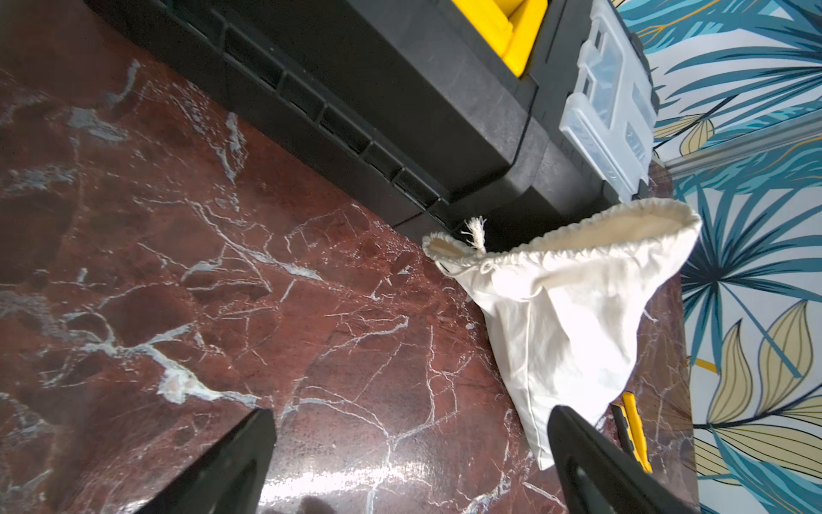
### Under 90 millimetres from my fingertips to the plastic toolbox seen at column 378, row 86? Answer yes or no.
no

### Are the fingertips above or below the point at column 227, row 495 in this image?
above

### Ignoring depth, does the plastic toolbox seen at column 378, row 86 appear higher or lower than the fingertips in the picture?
higher

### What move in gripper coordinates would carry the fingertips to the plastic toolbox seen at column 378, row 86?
left 17 millimetres, up 94 millimetres and forward 112 millimetres

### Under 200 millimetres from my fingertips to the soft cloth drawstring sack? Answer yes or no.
yes

